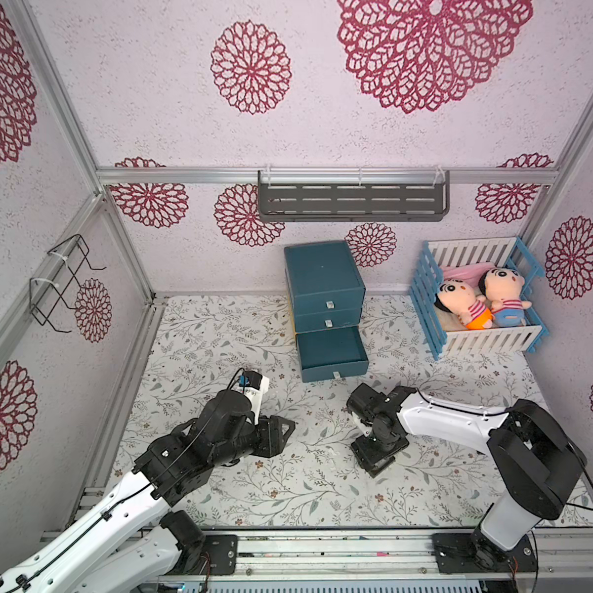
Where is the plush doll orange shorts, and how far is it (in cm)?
(473, 310), 104.2 cm
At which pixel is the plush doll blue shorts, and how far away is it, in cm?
(501, 287), 104.2 cm
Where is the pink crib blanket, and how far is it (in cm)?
(472, 273), 114.8 cm
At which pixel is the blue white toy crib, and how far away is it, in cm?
(472, 295), 104.9 cm
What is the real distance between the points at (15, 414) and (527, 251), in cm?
133.6
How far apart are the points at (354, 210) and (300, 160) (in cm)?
18.8
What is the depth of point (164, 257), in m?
1.169
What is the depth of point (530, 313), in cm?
107.1
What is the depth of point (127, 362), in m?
1.128
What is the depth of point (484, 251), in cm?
112.9
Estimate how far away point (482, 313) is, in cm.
104.3
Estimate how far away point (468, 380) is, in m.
1.033
